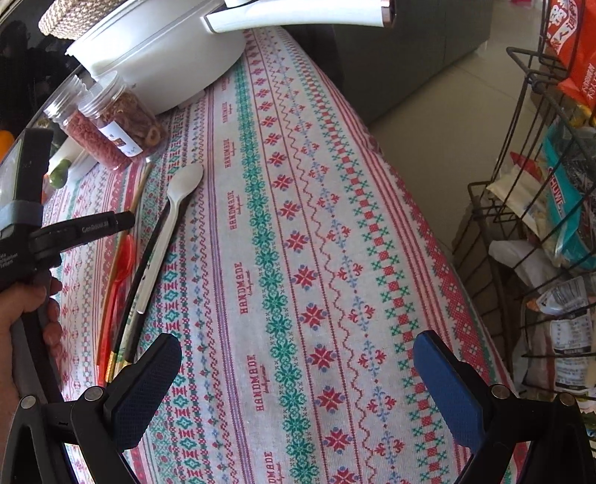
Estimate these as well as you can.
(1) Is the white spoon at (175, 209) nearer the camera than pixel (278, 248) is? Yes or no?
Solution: No.
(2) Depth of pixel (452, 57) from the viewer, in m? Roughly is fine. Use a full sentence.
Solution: Pixel (452, 57) sits 0.59 m from the camera.
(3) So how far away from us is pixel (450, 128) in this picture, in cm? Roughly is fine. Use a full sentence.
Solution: The camera is separated from pixel (450, 128) by 57 cm.
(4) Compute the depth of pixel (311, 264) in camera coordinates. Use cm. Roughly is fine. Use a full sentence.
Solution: Seen from the camera, pixel (311, 264) lies at a depth of 20 cm.
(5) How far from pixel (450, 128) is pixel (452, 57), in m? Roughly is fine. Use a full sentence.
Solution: A string stretched from pixel (452, 57) to pixel (450, 128) would measure 0.30 m.
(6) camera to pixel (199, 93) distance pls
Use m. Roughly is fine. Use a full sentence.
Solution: The estimated depth of pixel (199, 93) from the camera is 0.32 m.
